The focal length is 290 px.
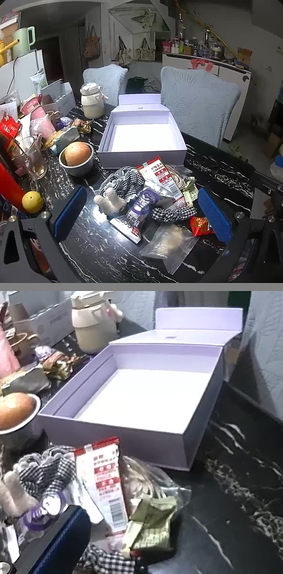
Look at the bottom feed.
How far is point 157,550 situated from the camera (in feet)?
0.85

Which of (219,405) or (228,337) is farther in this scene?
(228,337)

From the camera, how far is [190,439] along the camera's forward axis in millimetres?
327

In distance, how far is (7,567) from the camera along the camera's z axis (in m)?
0.08

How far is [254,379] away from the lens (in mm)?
649

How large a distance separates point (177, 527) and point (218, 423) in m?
0.17

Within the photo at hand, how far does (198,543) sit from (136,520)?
0.214ft

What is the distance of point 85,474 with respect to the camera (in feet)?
1.03

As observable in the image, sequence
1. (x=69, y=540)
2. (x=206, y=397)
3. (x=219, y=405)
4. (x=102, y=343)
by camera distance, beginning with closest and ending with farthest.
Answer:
1. (x=69, y=540)
2. (x=206, y=397)
3. (x=219, y=405)
4. (x=102, y=343)

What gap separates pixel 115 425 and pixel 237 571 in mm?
207

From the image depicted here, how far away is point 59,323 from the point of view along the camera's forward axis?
0.77m

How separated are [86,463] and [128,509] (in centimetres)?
7.5

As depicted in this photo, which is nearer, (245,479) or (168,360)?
(245,479)

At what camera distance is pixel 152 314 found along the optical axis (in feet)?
2.33

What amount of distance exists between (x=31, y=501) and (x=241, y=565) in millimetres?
236

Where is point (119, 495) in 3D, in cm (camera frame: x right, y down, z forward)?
(-2.4, 6.4, 29.1)

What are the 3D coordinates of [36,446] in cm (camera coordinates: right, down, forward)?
(-17.0, 2.3, 43.9)

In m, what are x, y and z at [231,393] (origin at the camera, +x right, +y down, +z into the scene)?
(0.142, -0.062, 0.435)

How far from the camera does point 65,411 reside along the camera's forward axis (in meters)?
0.45

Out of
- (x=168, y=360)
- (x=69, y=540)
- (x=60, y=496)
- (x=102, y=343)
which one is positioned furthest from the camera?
(x=102, y=343)

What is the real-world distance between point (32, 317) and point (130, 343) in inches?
15.54

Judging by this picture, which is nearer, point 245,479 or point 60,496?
point 60,496

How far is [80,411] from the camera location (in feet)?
1.56
